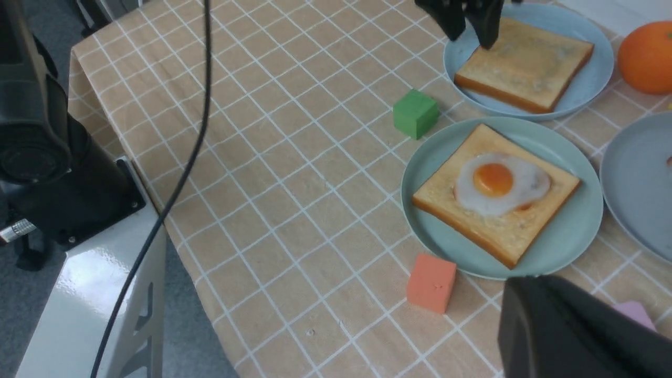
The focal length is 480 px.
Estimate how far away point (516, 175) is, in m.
0.467
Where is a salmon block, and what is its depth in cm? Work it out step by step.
Position in the image: (432, 274)
Endpoints: (423, 307), (439, 258)
Size in the image = sqrt((439 - 423)^2 + (307 - 258)^2) = 52 px
True size ≈ 4.6 cm
Distance = focal length * true size / size in the image = 480 * 4.6 / 52 = 42.5 cm
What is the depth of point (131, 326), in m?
0.493
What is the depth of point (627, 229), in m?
0.438
